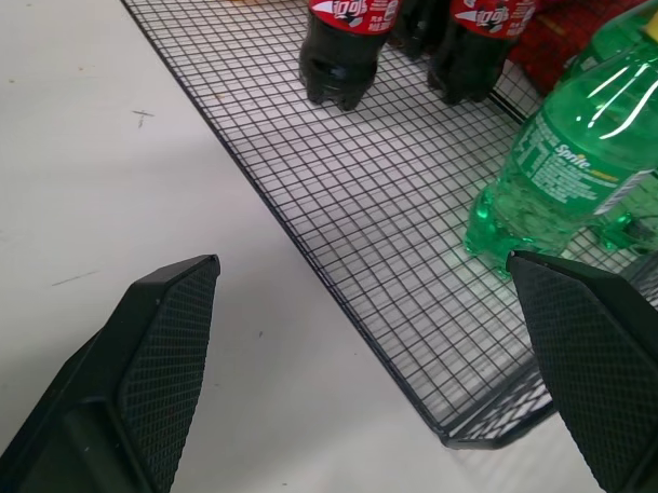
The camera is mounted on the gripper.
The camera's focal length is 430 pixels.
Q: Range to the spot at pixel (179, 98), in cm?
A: roughly 30.6 cm
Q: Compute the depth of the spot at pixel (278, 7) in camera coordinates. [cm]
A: roughly 42.0 cm
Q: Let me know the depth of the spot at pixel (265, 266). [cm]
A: roughly 23.9 cm
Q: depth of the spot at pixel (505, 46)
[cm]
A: roughly 33.9 cm
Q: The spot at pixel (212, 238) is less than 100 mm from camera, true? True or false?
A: false
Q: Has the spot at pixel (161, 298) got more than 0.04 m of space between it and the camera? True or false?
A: true
